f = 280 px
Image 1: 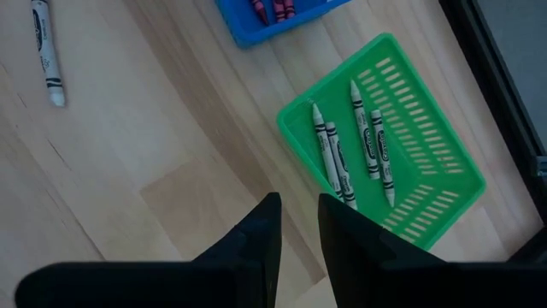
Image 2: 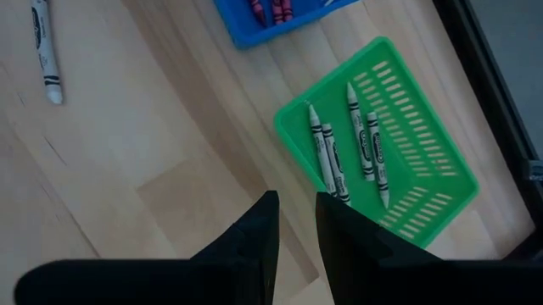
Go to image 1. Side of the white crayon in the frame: left.
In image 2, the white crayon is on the left.
